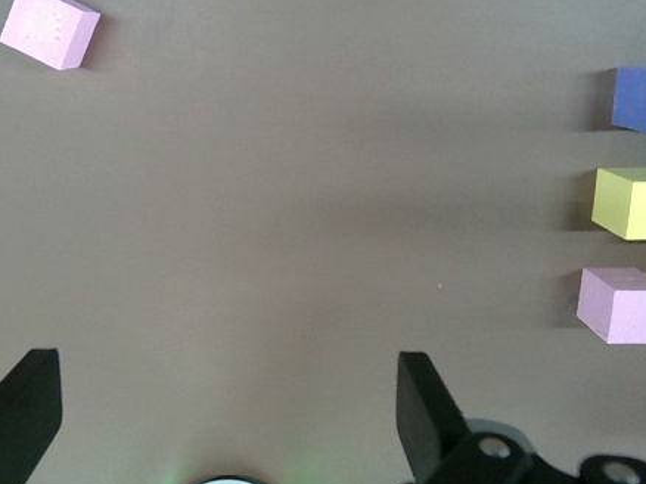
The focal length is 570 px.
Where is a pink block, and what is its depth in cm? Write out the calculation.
Location: (47, 25)
Edge pixels: (11, 10), (87, 45)
Size in pixels = sqrt((87 - 11)^2 + (45 - 10)^2) = 84 px
Real size: about 7.5 cm
Depth = focal length * real size / size in pixels = 570 * 7.5 / 84 = 50.9 cm
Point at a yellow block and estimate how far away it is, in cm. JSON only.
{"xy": [640, 202], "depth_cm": 56.0}
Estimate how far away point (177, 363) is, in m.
0.671
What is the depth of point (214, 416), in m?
0.686
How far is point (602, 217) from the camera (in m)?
0.608
